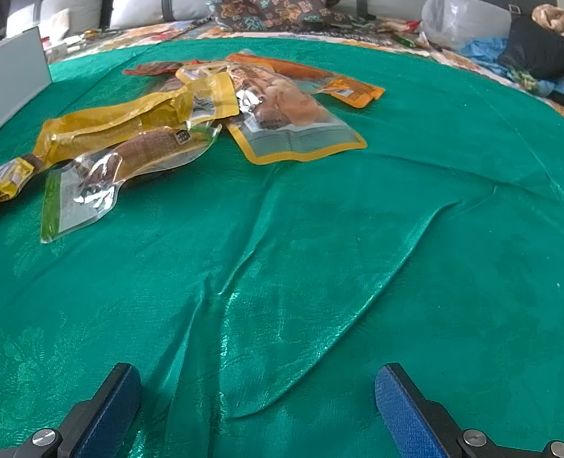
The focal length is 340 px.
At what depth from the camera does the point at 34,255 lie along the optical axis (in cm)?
15.0

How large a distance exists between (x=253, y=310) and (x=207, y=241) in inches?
1.79

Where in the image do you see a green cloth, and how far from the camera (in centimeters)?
(366, 271), 15.1 centimeters

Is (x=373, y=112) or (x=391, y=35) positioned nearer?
(x=373, y=112)

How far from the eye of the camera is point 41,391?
0.325 feet

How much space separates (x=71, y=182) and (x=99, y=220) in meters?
0.048

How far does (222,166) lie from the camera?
0.207 meters

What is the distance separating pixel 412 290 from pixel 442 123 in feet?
0.688

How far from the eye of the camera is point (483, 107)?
342 millimetres

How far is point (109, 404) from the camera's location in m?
0.077

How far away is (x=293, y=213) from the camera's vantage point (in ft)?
0.580

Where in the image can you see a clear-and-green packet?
(82, 189)

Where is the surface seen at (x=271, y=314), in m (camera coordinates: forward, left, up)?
(0.133, 0.004, -0.034)

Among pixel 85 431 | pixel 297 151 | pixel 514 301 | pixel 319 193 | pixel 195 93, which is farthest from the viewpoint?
pixel 195 93

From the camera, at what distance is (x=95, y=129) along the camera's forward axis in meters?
0.209

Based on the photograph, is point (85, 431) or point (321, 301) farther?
point (321, 301)

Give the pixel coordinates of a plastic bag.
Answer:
(448, 9)

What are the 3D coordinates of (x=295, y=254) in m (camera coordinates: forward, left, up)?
(0.157, -0.006, -0.012)

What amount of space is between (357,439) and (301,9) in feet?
3.273

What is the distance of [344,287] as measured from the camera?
144mm
